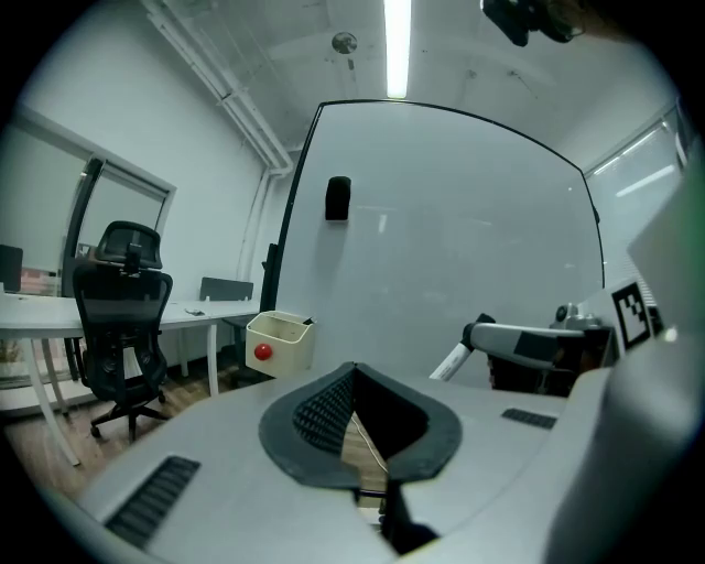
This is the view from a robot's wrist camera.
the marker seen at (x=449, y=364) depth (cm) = 14
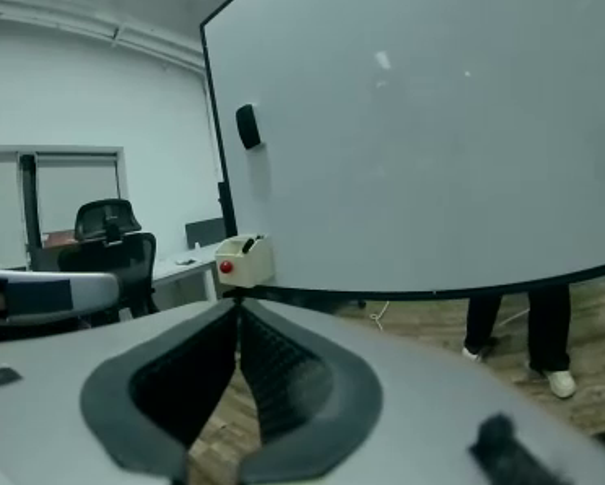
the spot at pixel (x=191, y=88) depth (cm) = 222
